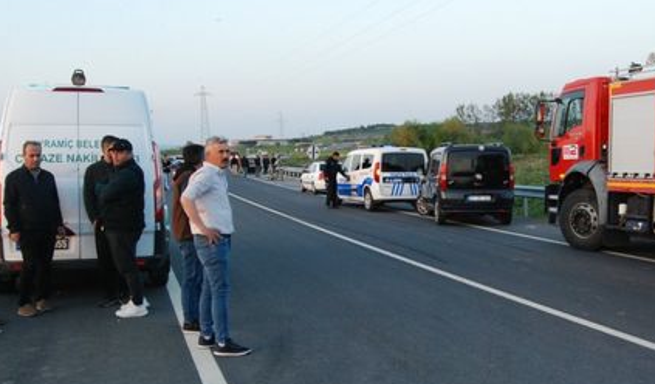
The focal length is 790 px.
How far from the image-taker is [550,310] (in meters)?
8.19

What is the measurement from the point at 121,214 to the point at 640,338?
5299 mm

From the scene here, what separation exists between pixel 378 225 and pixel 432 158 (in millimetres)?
2624

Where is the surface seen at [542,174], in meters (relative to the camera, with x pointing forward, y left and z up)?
(39.32, -10.93, 0.91)

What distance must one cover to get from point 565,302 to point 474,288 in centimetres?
127

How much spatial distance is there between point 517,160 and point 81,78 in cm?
4705

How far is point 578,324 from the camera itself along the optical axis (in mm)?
7520

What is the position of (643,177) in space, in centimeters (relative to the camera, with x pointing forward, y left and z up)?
(1189, -490, 23)

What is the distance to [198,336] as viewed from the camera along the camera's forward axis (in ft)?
24.2

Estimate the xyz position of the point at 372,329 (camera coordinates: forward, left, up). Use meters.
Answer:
(7.51, -0.43, -1.31)

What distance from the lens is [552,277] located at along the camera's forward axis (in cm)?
1034

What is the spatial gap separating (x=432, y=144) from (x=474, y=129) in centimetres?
855

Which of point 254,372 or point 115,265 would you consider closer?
point 254,372

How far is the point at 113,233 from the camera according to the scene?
8416 mm

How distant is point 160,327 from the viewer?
25.8 ft

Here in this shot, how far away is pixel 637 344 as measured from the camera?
670 centimetres

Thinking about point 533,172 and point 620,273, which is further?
point 533,172

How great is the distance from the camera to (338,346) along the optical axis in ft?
22.6

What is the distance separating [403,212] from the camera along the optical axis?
906 inches

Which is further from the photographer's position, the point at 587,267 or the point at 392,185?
the point at 392,185

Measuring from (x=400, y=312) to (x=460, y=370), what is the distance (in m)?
2.29

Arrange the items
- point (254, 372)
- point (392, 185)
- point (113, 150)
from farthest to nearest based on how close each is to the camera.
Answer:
point (392, 185) > point (113, 150) > point (254, 372)

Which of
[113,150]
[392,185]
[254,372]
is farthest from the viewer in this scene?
[392,185]
